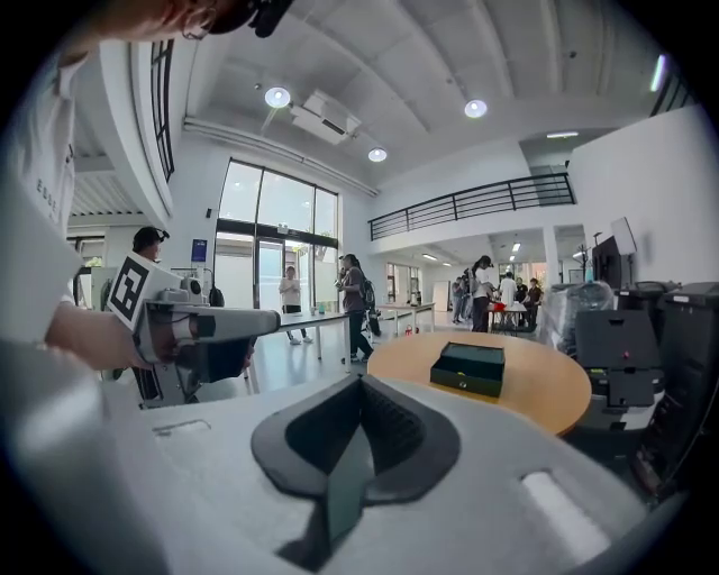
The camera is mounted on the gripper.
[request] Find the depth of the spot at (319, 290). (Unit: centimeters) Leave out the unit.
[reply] 484.7
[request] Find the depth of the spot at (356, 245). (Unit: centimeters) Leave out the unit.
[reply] 543.4
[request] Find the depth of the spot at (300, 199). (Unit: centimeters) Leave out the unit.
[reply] 435.1
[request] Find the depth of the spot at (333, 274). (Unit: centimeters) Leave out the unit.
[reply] 517.6
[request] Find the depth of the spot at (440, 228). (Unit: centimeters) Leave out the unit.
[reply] 427.0
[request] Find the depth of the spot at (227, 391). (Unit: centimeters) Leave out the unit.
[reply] 134.4
